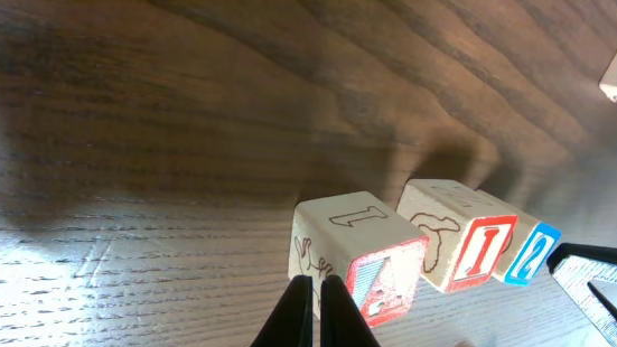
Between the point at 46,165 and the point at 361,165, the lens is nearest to the point at 46,165.
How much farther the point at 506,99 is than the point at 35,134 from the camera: 8 cm.
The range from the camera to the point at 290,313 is 7 cm.
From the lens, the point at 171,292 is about 11 cm away.
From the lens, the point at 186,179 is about 9 cm away.
